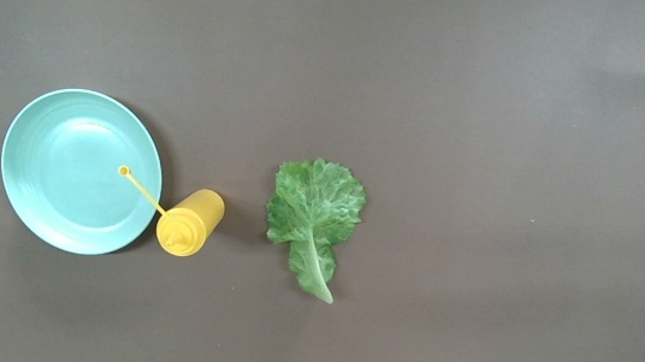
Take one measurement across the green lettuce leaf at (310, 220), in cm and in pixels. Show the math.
Actual span ≈ 13.8 cm
Edges: (293, 271), (330, 163)
Span in the image = √((330 − 293)² + (271 − 163)²) = 114 px
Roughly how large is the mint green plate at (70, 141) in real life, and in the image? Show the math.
Actual span ≈ 19.7 cm
Edges: (81, 89), (81, 253)
Span in the image = 253 − 89 = 164 px
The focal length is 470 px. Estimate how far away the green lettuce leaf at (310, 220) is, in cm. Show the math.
Distance = focal length × actual span ÷ span in the image = 470 × 13.8 ÷ 114 = 56.9 cm
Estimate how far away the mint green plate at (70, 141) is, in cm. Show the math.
Distance = focal length × actual span ÷ span in the image = 470 × 19.7 ÷ 164 = 56.5 cm
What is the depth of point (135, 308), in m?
0.618
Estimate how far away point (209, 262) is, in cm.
59.8
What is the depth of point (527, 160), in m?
0.547
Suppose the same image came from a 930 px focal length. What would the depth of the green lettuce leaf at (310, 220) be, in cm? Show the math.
Distance = focal length × actual span ÷ span in the image = 930 × 13.8 ÷ 114 = 112.6 cm
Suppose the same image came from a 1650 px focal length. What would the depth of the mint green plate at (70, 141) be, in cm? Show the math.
Distance = focal length × actual span ÷ span in the image = 1650 × 19.7 ÷ 164 = 198.2 cm
